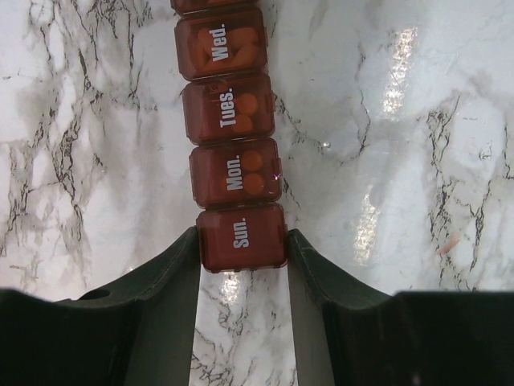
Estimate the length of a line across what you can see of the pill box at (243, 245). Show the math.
Physical span ≈ 2.8 cm
Endpoints: (240, 208), (245, 269)
Span in pixels = sqrt((245 - 240)^2 + (269 - 208)^2) = 61 px
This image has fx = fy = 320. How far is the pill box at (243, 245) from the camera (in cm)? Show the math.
Depth = focal length * physical span / span in pixels = 320 * 2.8 / 61 = 14.7 cm
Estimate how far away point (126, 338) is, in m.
0.062
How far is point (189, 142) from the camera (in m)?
0.169
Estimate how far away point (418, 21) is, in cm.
15.2
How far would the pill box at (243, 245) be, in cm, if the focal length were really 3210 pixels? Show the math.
Depth = focal length * physical span / span in pixels = 3210 * 2.8 / 61 = 147.3 cm
